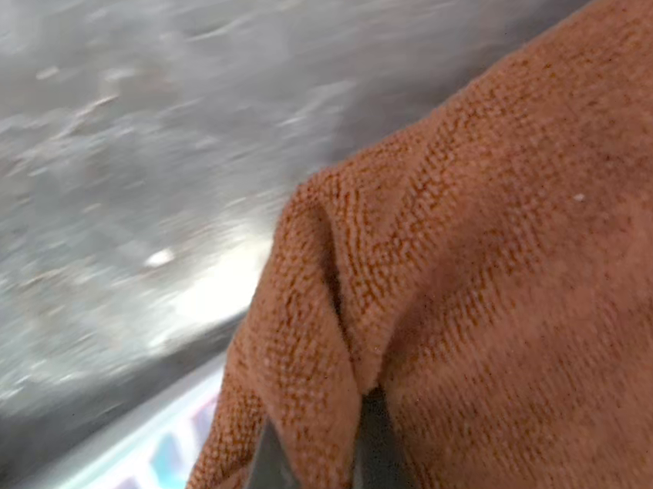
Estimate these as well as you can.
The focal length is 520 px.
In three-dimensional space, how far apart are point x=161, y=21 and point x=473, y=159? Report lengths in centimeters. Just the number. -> 7.0
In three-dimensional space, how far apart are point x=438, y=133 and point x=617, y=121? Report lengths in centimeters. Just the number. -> 3.2
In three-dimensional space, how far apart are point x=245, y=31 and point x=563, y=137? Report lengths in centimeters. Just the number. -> 6.6
